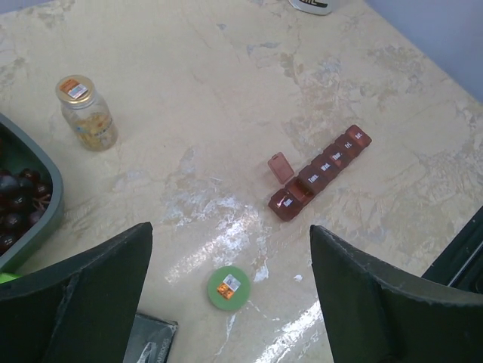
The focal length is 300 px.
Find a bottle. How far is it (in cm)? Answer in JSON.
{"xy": [86, 113], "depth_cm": 33.4}
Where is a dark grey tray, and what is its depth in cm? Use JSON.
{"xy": [20, 151], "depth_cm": 35.4}
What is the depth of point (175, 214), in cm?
38.0
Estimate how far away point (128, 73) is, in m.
0.46
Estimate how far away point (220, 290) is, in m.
0.33
